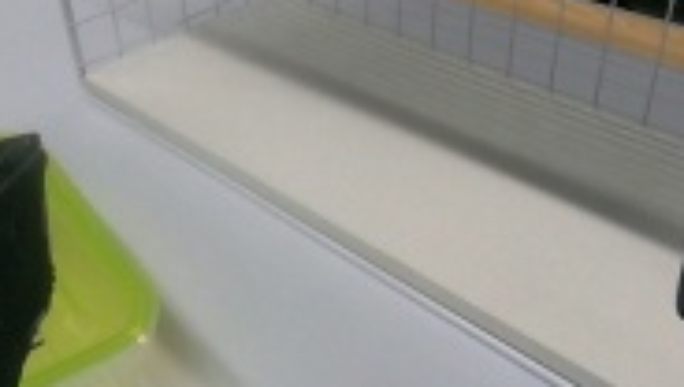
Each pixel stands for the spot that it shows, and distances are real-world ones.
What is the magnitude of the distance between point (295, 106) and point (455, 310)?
0.513ft

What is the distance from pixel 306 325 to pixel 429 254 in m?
0.057

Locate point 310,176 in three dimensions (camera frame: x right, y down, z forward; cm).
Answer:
(-1.5, -0.8, 37.3)

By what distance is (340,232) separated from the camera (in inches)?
13.63

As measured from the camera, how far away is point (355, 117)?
41.3 cm

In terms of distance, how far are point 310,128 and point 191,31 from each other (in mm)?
140

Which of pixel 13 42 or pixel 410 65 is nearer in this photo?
pixel 410 65

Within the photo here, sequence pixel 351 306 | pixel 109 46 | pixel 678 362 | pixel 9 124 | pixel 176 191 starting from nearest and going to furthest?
pixel 678 362
pixel 351 306
pixel 176 191
pixel 9 124
pixel 109 46

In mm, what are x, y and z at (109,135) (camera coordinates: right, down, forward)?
(-125, -31, 426)

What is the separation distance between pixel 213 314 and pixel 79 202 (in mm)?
69

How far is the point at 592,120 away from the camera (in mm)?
406

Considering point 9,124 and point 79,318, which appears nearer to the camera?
point 79,318

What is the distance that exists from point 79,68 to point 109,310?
0.728 ft

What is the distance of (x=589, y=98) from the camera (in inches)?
16.88

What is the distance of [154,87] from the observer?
0.442m

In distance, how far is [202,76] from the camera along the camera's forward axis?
451 mm

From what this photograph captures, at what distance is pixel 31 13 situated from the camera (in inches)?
21.81

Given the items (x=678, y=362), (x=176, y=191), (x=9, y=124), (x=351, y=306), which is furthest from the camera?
(x=9, y=124)

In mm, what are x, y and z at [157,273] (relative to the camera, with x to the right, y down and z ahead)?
(-79, 34, 342)

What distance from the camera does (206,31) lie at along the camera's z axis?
1.633ft

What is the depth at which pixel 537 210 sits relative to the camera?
350 millimetres

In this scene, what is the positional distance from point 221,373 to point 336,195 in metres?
0.100

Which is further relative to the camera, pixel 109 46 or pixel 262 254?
pixel 109 46
